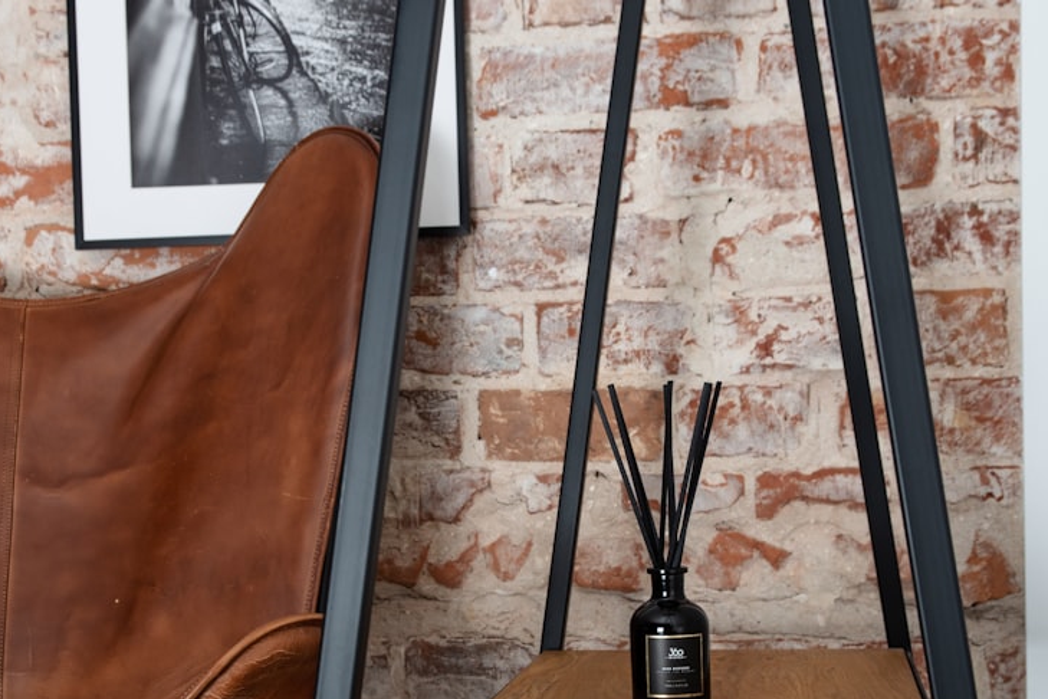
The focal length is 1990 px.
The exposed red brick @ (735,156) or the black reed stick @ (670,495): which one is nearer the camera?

Looks like the black reed stick.

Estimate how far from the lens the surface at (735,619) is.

It's roughly 1.79m from the lens.

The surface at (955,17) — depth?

The camera is 1.72m from the surface at (955,17).

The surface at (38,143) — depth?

That's 1.89m.

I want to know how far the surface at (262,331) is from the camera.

Looks like 1.62m.

